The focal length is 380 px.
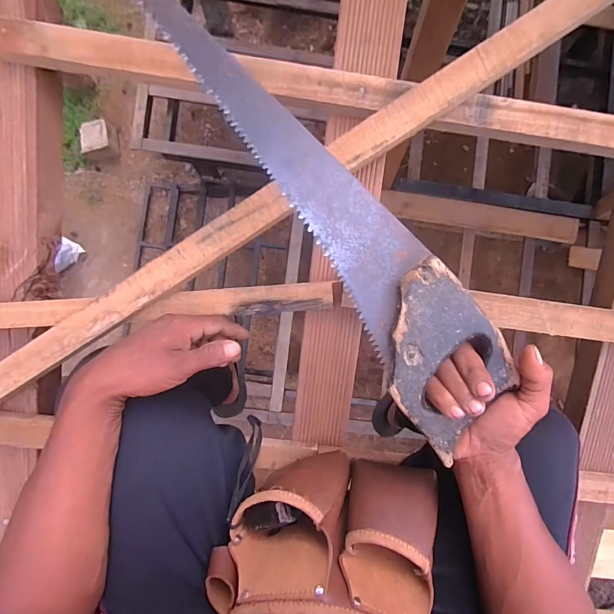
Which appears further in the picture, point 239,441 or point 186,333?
point 239,441

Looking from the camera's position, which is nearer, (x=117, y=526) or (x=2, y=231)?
(x=117, y=526)

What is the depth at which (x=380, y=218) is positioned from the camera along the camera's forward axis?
0.317 m

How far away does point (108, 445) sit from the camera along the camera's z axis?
0.359m

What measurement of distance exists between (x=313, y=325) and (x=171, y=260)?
16.6 cm

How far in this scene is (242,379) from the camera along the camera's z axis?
0.891 metres

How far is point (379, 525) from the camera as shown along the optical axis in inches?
12.92

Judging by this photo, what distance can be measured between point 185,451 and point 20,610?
172 mm

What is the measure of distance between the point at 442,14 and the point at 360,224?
1.523 metres

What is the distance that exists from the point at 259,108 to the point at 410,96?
16.0 centimetres

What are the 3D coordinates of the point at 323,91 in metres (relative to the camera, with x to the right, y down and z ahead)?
(0.020, -0.213, 0.414)

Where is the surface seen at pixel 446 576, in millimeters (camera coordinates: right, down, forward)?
(148, 286, 355)

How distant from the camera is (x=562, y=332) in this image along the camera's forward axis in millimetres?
414

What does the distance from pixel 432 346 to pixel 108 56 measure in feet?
1.402

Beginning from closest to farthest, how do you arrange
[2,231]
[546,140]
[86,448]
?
[86,448] → [546,140] → [2,231]

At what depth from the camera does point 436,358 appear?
0.310 m

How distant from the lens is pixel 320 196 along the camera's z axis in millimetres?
321

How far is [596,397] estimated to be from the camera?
442 mm

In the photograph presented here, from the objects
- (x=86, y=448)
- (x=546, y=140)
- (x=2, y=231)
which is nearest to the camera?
(x=86, y=448)

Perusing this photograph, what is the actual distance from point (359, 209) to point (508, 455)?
25.6 centimetres

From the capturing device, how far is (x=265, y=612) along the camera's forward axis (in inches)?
11.81

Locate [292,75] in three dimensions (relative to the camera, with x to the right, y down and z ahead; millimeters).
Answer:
(-11, -229, 418)

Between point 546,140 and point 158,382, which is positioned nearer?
point 158,382
